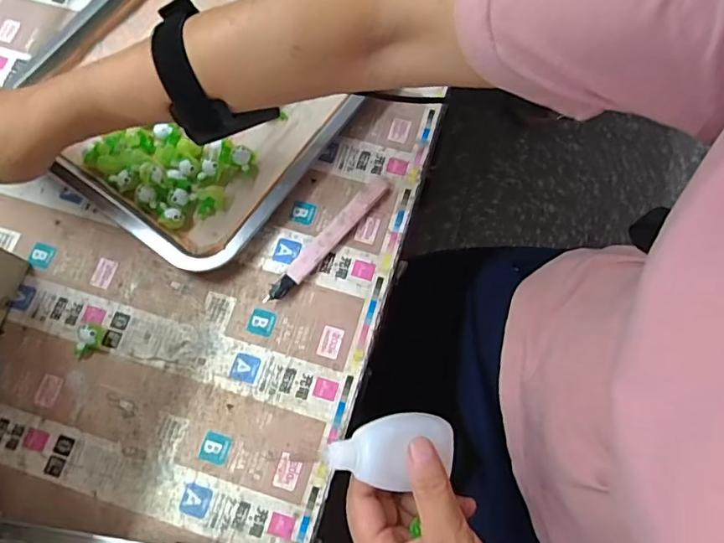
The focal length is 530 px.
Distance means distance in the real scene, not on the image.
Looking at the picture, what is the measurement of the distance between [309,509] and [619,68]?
1.061ft

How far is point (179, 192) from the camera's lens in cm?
42.3

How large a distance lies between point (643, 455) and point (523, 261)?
0.278 m

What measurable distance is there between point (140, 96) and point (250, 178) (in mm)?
131

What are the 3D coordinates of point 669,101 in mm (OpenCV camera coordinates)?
(154, -85, 264)

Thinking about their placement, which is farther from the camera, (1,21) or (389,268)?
(1,21)

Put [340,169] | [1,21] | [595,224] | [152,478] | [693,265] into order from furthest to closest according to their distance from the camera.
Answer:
[595,224] → [1,21] → [340,169] → [152,478] → [693,265]

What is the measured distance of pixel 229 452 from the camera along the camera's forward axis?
0.375 m

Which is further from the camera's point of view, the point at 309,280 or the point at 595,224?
the point at 595,224

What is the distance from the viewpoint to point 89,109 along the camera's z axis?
1.054 feet

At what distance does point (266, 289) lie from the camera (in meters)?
0.412

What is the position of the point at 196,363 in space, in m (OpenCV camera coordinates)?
(-0.124, 0.069, 0.396)

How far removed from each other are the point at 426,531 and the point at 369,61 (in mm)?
265

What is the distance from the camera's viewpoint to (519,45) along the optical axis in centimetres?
25.5

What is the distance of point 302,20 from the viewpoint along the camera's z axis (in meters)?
0.286

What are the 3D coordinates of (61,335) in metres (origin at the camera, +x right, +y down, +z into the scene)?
(-0.230, 0.049, 0.405)

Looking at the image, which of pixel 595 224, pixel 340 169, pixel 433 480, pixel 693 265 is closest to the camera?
pixel 693 265

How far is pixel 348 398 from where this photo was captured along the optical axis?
38.6cm

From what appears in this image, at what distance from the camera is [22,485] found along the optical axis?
0.372 metres

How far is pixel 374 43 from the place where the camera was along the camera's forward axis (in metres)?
0.294

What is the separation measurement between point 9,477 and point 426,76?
1.286 ft

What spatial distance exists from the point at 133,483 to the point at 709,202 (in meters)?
0.387

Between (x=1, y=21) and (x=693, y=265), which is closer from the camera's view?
(x=693, y=265)
